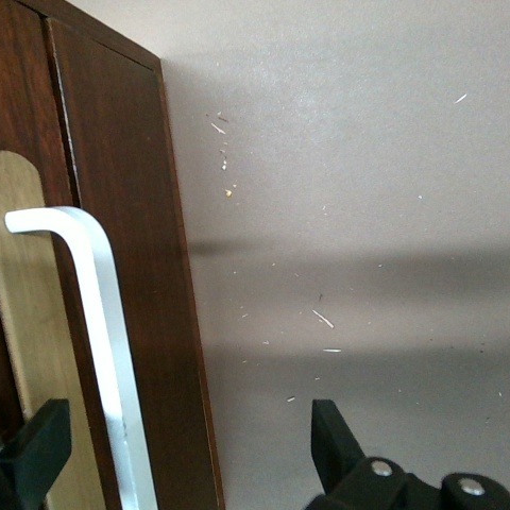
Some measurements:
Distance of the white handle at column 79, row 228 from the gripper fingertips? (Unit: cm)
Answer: The fingertips are 8.6 cm from the white handle at column 79, row 228.
